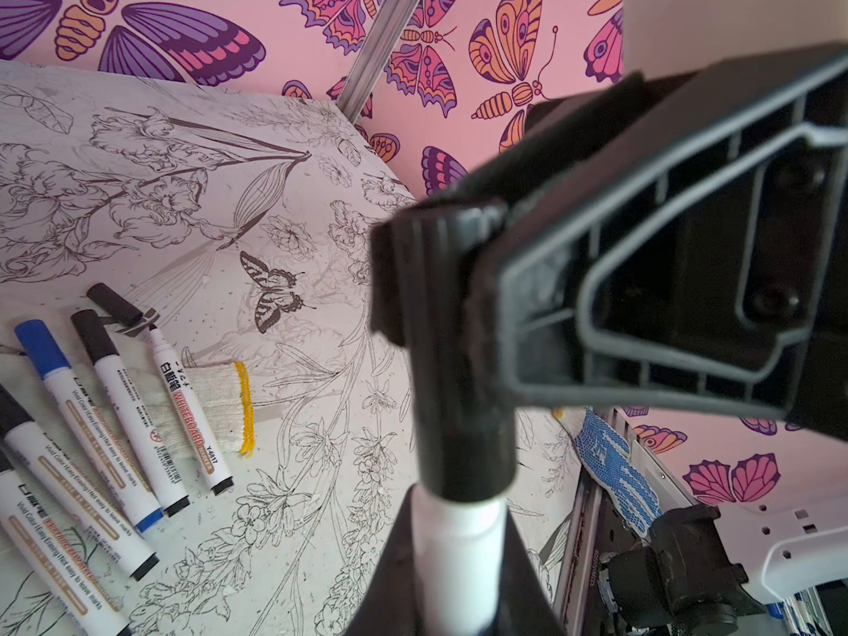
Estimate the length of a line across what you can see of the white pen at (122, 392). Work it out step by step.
Actual size ≈ 13.6 cm
Endpoints: (82, 310), (180, 510)
Size in the image = √((180 - 82)² + (510 - 310)²) = 223 px
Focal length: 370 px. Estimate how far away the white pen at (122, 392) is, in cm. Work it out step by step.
Depth = focal length × actual size / size in the image = 370 × 13.6 / 223 = 22.6 cm
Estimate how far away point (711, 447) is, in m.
0.647
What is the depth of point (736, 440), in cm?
62.8
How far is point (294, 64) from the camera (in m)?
0.585
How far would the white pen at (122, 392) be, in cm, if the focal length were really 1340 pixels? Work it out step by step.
Depth = focal length × actual size / size in the image = 1340 × 13.6 / 223 = 81.7 cm
